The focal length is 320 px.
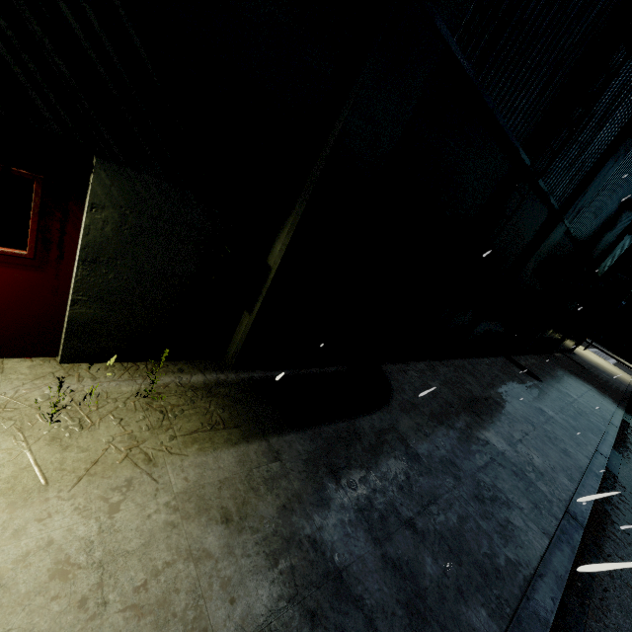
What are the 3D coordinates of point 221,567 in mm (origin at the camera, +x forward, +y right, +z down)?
(2650, -791, 2108)

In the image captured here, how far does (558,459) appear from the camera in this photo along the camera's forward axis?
7.50m

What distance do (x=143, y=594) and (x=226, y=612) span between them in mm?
631

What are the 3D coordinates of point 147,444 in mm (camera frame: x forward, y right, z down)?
(3242, -1727, 1322)

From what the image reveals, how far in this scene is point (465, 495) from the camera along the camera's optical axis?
16.0 ft

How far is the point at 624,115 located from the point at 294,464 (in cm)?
1055

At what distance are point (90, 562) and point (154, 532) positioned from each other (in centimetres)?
45

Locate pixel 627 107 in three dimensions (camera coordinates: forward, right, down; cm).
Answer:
(726, 716, -480)

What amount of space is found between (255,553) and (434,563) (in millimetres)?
2167

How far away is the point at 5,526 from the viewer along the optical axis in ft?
7.42

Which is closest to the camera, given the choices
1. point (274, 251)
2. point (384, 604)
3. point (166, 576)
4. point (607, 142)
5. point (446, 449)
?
point (166, 576)

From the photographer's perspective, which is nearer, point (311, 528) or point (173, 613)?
point (173, 613)

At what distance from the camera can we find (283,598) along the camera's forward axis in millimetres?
2664

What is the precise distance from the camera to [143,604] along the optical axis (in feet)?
7.38

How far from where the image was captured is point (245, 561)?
277cm

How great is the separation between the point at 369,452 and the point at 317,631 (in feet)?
7.57

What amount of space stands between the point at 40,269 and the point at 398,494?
486cm

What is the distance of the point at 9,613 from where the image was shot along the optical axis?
6.40 feet

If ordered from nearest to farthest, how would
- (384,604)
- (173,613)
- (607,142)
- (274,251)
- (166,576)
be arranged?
(173,613) → (166,576) → (384,604) → (274,251) → (607,142)

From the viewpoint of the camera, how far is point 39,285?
3107mm

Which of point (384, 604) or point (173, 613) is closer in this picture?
point (173, 613)

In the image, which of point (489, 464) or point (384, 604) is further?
point (489, 464)

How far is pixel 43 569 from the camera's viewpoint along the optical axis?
217cm
